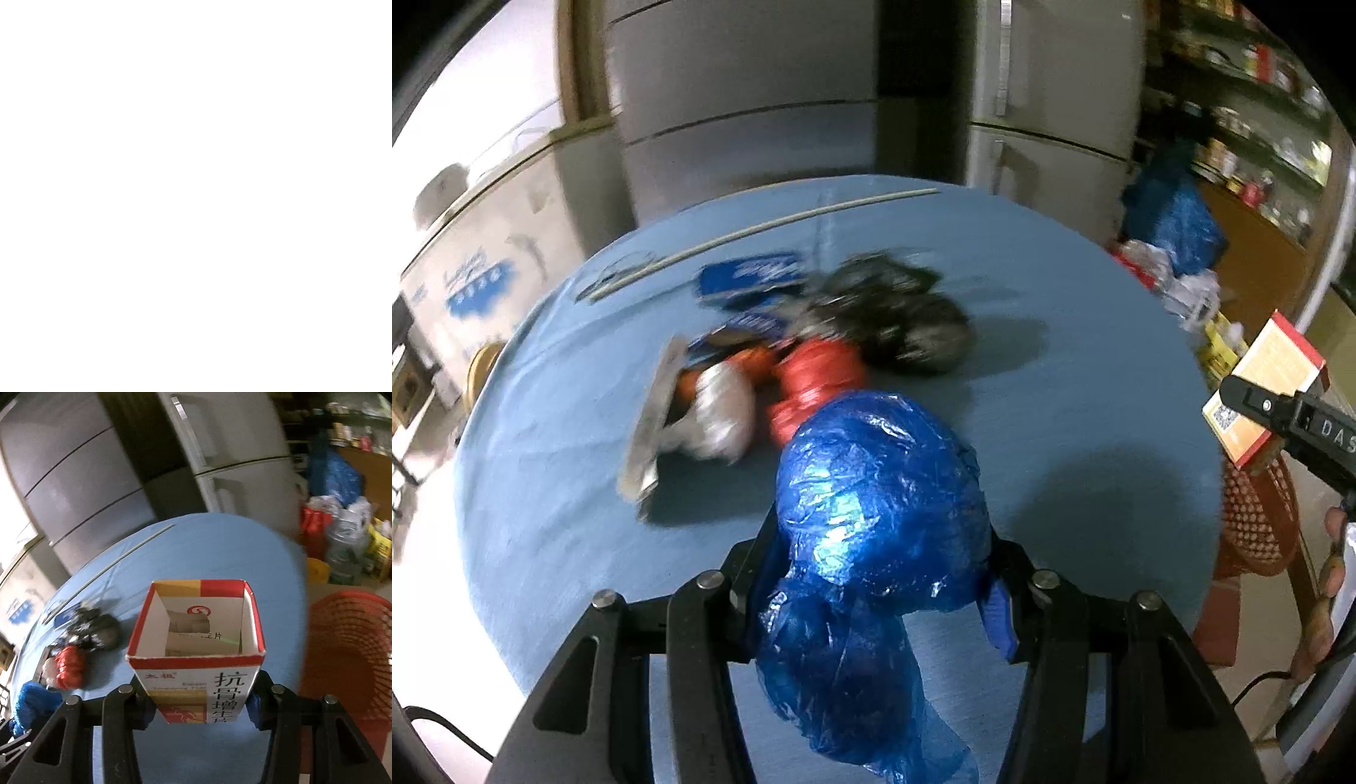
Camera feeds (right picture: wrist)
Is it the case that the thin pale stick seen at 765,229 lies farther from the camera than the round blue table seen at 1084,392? Yes.
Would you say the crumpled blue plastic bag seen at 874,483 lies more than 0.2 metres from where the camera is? No.
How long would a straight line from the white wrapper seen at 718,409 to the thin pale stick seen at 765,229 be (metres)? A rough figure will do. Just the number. 0.38
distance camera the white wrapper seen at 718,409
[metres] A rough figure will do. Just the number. 0.21
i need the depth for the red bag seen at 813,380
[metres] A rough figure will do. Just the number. 0.21
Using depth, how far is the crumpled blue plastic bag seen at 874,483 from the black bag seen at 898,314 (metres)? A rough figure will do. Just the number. 0.18
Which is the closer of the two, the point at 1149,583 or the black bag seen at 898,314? point at 1149,583
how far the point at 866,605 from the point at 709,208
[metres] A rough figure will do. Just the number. 0.71
